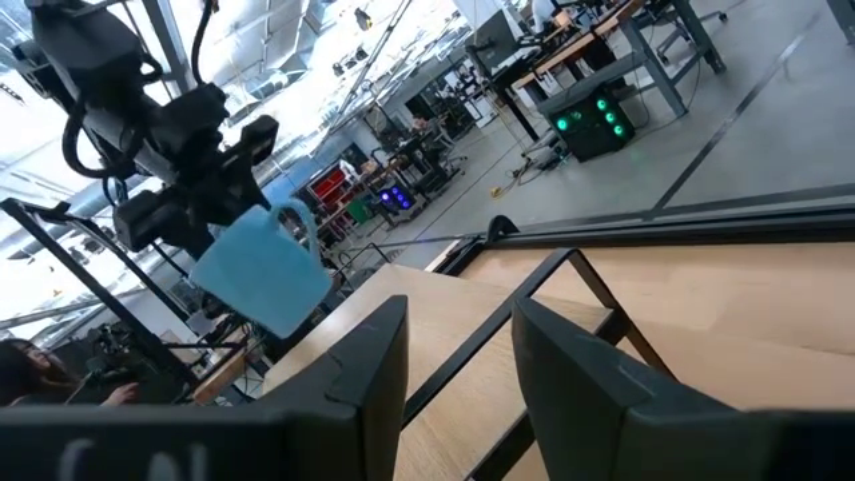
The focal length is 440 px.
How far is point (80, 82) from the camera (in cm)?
33.4
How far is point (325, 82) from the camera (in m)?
4.486
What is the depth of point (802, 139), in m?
2.058
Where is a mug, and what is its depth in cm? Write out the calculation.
Pixel: (257, 269)
Edge pixels: (229, 227), (321, 300)
Size in the image = √((321 - 229)² + (300 - 227)²) = 117 px
Physical size ≈ 9.7 cm
Depth = focal length · physical size / size in the image = 440 · 9.7 / 117 = 36.5 cm
